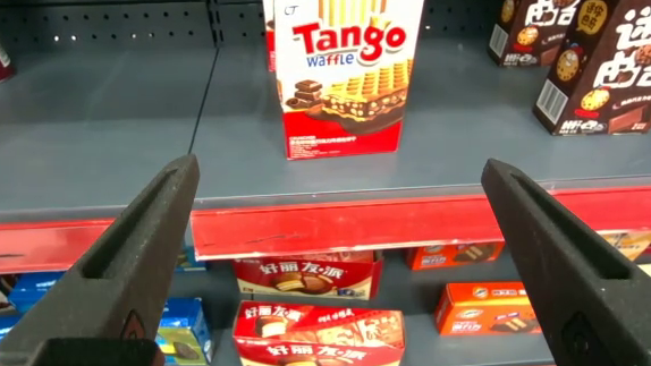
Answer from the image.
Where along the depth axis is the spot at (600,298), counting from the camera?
7.2 cm
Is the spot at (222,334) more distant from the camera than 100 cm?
No
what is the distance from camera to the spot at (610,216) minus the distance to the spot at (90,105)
-7.6 cm
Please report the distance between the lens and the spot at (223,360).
55.0 cm
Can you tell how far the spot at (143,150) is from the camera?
31.9 cm
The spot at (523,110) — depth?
36.4 cm
